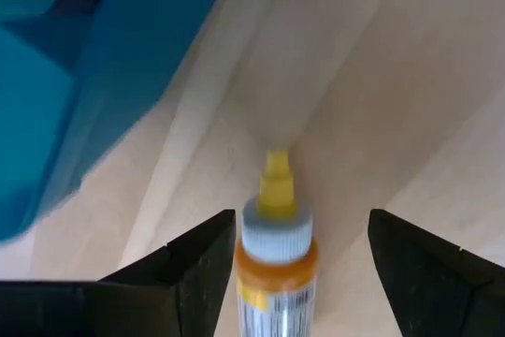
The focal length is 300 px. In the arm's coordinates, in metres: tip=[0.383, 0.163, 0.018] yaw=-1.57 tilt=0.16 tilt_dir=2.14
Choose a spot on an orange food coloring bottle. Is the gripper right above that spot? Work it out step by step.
Orange food coloring bottle: at (274, 272)
Spot straight below the gripper: (304, 224)
Offset right in the image ≈ -0.010 m
Offset up in the image ≈ -0.016 m
Image right, in the arm's axes = (cos(yaw), sin(yaw)) = (cos(-1.57), sin(-1.57)) = (0.001, -1.000)
Image up, in the arm's axes = (-sin(yaw), cos(yaw)) = (1.000, 0.001)
Move = offset right × image right + offset up × image up = -0.010 × (0.001, -1.000) + (-0.016) × (1.000, 0.001) = (-0.016, 0.010) m
Target = tip + move = (0.383, 0.163) + (-0.016, 0.010) = (0.367, 0.173) m
Length of the move = √((-0.016)² + 0.010²) = 0.019 m
Lined up (within 0.02 m)? 0.019 < 0.02, so yes
